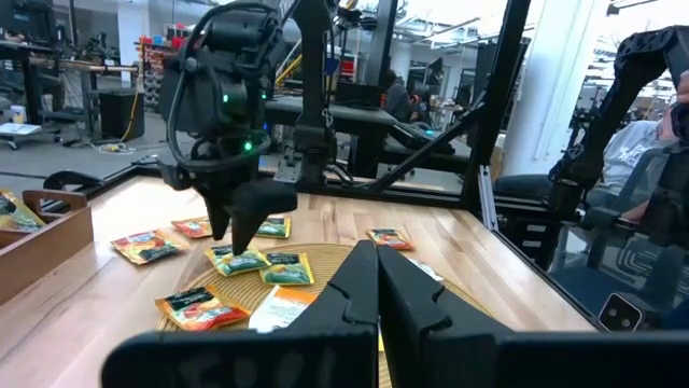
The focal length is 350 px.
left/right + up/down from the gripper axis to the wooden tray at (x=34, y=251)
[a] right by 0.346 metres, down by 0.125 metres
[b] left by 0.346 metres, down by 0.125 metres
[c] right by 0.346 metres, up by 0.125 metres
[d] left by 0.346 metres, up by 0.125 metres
b

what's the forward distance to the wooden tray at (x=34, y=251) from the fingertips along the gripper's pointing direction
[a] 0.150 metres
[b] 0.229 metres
b

